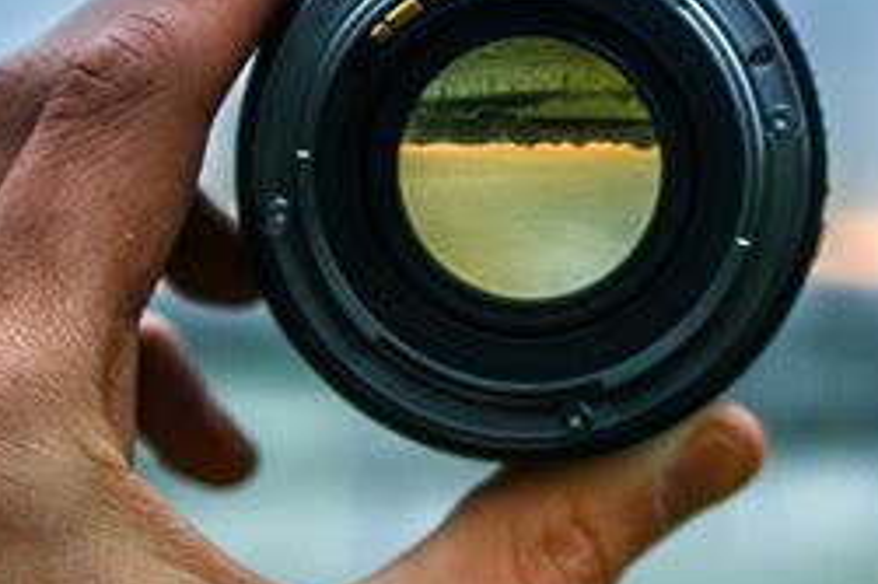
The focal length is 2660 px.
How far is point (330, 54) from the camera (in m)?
0.33
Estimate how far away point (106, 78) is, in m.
0.32
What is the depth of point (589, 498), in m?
0.33
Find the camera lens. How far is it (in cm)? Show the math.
Position in the image: (533, 169)
Edges: (246, 232), (813, 106)
Span in pixels = √((813 − 246)² + (232 − 106)²) = 581 px
Actual span ≈ 7.2 cm
Distance = focal length × actual span / span in pixels = 2660 × 7.2 / 581 = 33.0 cm
